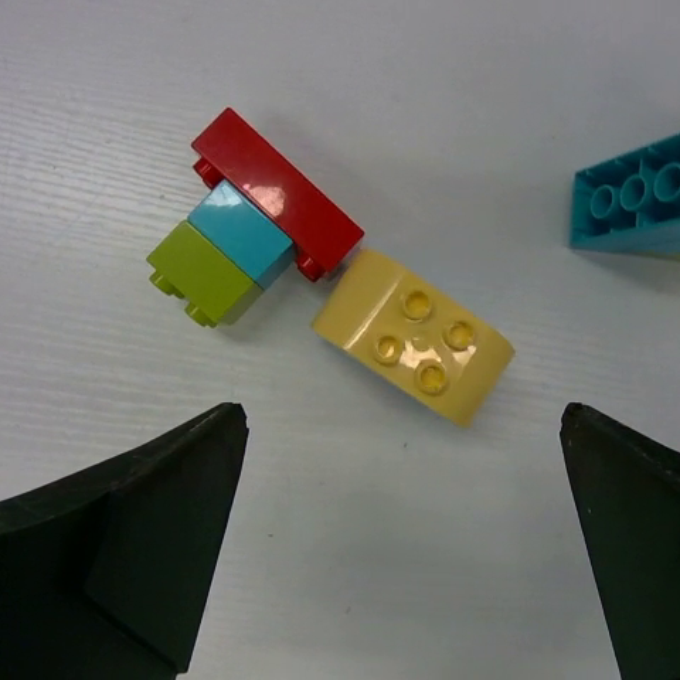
Which item is farther from the fingertips of the robot's gripper, the long yellow lego at (384, 315) or the green brick at (193, 269)?
Answer:
green brick
Getting the blue brick at (670, 194) to the green brick at (193, 269) means moving it which way on screen, right or left?
Answer:
left
Given the long yellow lego at (384, 315), is the blue brick at (670, 194) down or up from it in the picture?
Answer:
up
